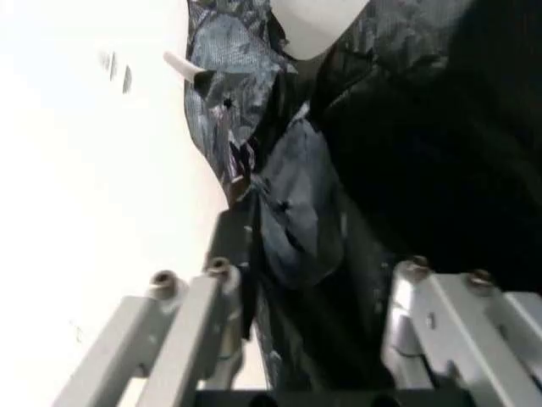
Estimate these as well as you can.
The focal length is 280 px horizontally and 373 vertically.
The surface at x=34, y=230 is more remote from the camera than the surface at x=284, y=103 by 0.181 m.
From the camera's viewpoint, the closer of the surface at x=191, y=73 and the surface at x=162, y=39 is the surface at x=191, y=73.
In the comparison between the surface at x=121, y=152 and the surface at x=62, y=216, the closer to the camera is the surface at x=121, y=152.
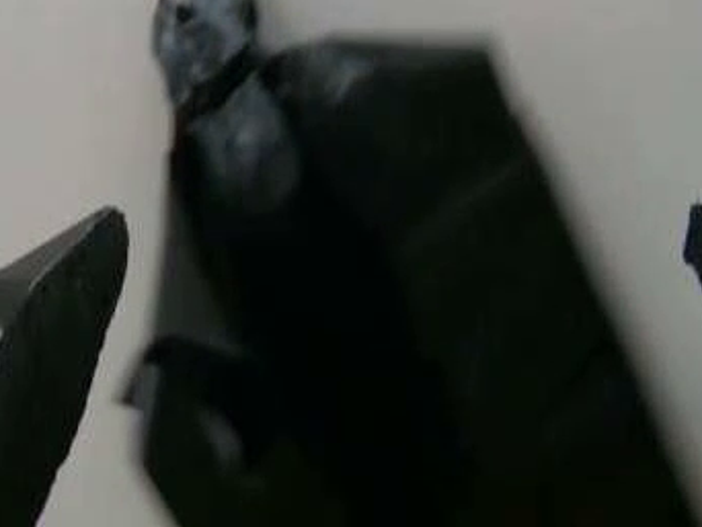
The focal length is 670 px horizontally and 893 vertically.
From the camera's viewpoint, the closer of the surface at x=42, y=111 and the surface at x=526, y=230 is the surface at x=526, y=230.
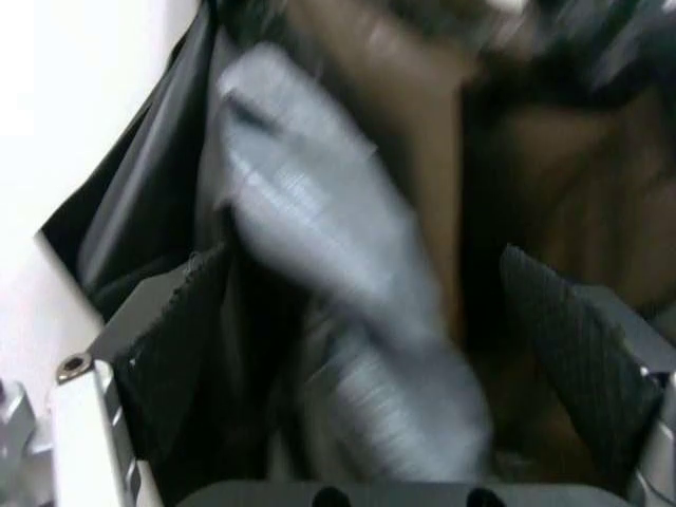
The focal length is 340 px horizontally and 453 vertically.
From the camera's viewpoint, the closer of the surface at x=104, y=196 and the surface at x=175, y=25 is the surface at x=104, y=196.
